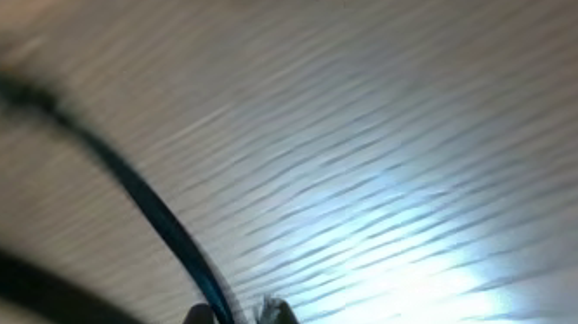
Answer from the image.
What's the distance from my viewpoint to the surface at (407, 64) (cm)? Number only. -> 19.0
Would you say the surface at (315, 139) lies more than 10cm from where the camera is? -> Yes.
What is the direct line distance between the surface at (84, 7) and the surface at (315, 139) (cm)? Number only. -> 9.7
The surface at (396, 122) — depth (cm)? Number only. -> 19.7
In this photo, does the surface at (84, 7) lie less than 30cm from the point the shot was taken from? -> Yes.
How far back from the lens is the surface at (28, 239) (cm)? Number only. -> 23.4
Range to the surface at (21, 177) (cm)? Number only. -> 22.5
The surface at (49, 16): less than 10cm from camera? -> No.
